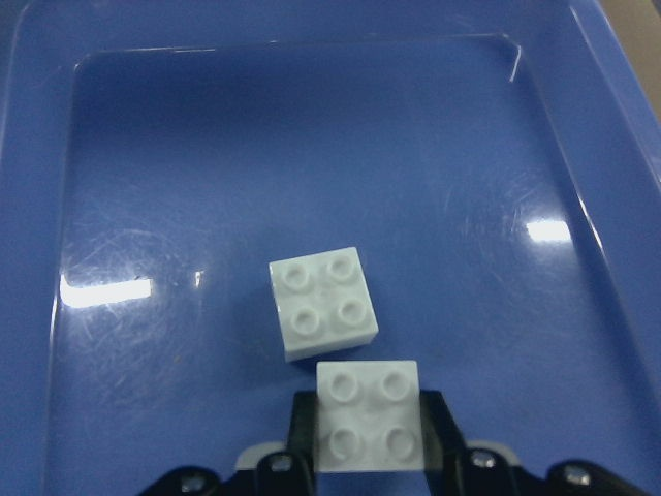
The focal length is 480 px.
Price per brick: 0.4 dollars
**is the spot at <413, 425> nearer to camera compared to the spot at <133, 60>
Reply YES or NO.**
YES

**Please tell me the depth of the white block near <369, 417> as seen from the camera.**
5.8 inches

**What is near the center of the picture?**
It is a white toy building brick with four studs.

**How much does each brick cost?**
Each brick costs 0.4 dollars.

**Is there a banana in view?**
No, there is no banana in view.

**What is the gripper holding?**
The gripper is holding a white toy brick with four studs on top.

